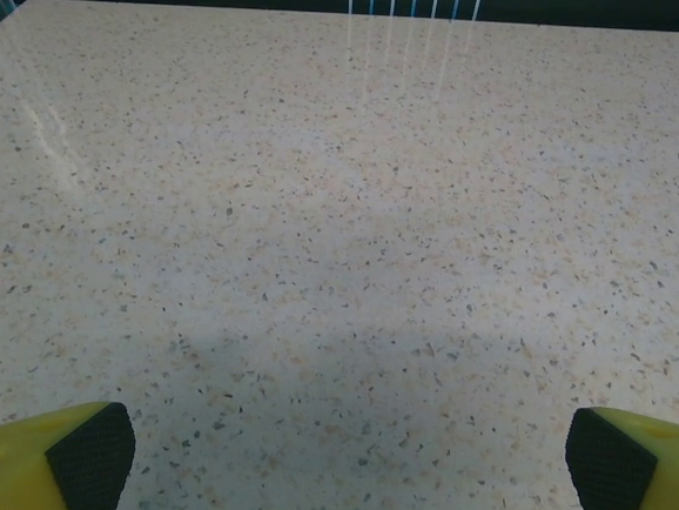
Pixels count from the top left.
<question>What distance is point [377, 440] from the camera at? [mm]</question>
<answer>Point [377, 440] appears at a camera distance of 164 mm.</answer>
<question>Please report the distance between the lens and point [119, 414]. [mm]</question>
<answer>The range from the camera to point [119, 414] is 88 mm.</answer>
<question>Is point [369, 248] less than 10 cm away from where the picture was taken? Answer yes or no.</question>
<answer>no</answer>
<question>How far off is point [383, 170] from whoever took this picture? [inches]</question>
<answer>Seen from the camera, point [383, 170] lies at a depth of 10 in.</answer>
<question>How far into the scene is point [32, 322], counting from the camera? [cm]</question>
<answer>Point [32, 322] appears at a camera distance of 19 cm.</answer>
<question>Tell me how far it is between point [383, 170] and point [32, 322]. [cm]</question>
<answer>Point [383, 170] and point [32, 322] sit about 19 cm from each other.</answer>
